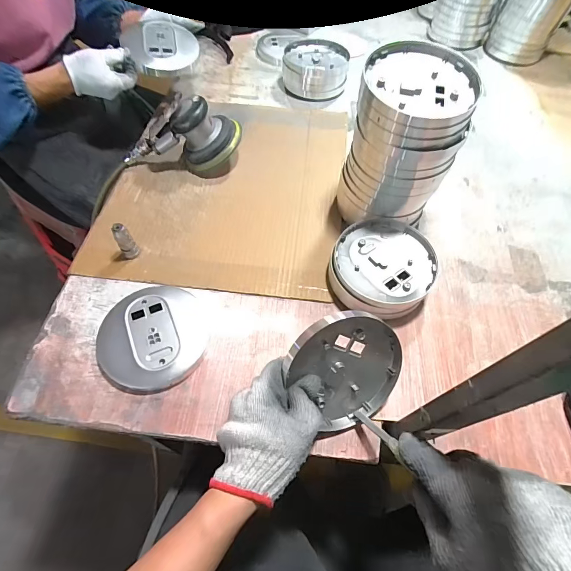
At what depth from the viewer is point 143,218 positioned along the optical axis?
0.537 meters

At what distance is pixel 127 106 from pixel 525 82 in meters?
0.879

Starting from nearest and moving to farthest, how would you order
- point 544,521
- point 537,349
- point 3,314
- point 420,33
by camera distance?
1. point 537,349
2. point 544,521
3. point 420,33
4. point 3,314

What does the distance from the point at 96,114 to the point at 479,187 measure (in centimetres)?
73.4

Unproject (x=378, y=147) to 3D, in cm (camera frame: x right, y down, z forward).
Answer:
(11.9, -17.6, 44.1)

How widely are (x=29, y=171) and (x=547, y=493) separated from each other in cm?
83.2

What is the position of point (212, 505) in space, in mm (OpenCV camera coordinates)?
(-64, 193, 304)

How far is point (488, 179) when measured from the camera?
61.7 cm

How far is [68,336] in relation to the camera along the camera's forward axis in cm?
43.7

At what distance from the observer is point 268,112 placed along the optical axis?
691 mm

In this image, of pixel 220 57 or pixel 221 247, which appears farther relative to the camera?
pixel 220 57

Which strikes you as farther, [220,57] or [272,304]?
[220,57]

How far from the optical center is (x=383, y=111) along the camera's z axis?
1.328 feet

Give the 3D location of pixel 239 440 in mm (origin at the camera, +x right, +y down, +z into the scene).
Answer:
(-43, 144, 323)

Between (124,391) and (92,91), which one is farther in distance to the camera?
(92,91)

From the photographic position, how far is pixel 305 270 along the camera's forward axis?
50.0 cm

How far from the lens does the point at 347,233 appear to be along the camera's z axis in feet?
1.613

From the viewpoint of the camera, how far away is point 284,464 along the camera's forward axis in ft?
1.041

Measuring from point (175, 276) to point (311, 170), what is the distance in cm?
30.2

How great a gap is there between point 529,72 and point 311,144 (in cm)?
58.6

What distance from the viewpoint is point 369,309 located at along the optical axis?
1.521 ft

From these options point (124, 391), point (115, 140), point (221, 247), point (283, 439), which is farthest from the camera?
point (115, 140)

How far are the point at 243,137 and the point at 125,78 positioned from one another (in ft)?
0.700
